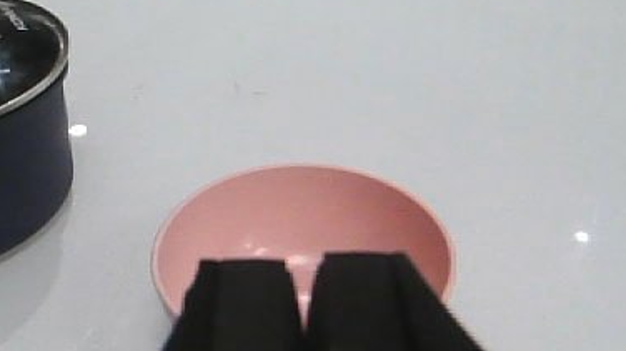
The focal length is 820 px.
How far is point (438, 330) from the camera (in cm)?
9.8
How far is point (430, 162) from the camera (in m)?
0.540
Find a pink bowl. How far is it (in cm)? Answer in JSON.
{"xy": [295, 213], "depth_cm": 42.8}
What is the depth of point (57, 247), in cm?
45.9
